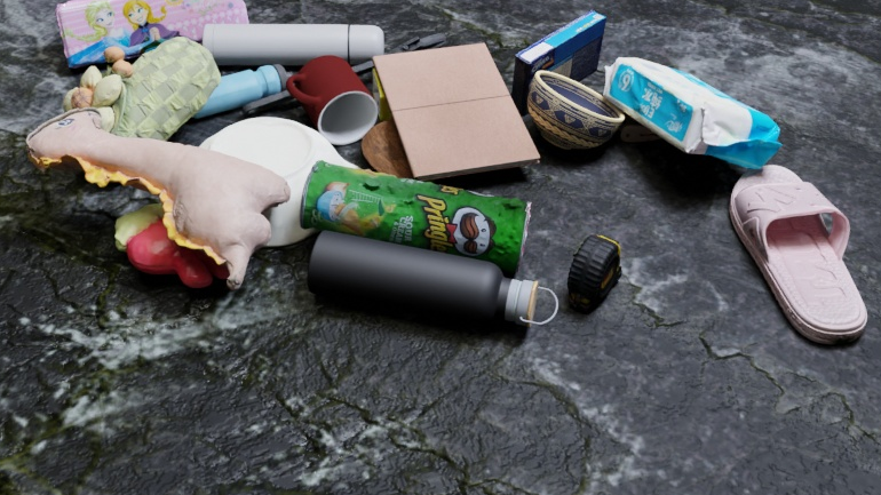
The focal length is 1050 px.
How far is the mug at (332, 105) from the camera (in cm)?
120.2
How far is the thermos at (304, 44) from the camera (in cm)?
132.6
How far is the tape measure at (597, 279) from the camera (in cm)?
100.4
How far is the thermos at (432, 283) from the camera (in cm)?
98.1
